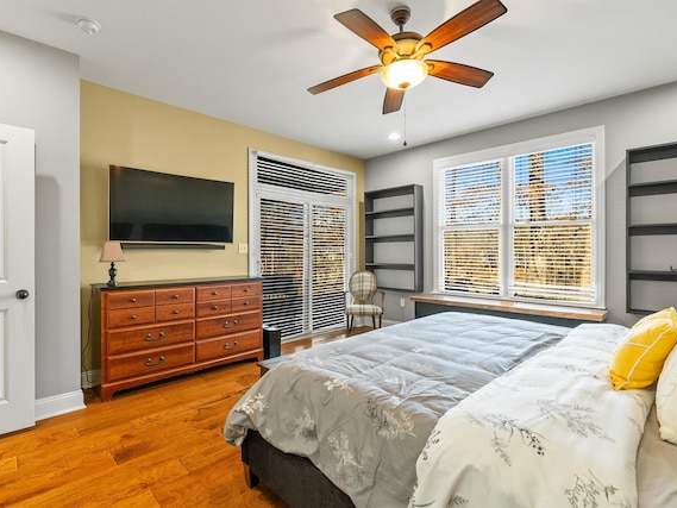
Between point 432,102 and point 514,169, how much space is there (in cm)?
141

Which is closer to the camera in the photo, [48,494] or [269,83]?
[48,494]

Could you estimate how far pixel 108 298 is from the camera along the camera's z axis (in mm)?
2781

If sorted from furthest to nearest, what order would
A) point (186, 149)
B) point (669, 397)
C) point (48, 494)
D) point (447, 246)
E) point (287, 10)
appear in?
1. point (447, 246)
2. point (186, 149)
3. point (287, 10)
4. point (48, 494)
5. point (669, 397)

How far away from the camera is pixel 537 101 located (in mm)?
3519

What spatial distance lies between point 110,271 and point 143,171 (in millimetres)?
978

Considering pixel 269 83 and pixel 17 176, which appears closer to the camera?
pixel 17 176

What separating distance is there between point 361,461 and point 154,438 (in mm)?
1710

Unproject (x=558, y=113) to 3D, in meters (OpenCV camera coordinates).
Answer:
(2.41, -1.54, 3.76)

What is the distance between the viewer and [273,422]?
60.8 inches

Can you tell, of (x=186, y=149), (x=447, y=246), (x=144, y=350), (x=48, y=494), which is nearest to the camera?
(x=48, y=494)

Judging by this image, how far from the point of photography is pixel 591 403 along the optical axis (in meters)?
1.08

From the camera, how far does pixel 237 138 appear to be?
13.5ft

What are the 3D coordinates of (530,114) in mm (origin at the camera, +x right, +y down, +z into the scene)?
(2157, -1568, 3867)

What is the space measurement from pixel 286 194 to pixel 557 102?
325cm

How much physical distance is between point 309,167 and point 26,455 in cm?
405

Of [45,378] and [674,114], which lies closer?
[45,378]

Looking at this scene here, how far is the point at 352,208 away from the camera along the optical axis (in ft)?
18.3

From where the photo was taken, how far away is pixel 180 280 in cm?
351

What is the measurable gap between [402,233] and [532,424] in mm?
4253

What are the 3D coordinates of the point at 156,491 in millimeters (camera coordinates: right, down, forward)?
(-917, 1199, 1735)

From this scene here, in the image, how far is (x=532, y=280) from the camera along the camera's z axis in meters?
4.02

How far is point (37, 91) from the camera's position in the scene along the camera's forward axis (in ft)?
8.28
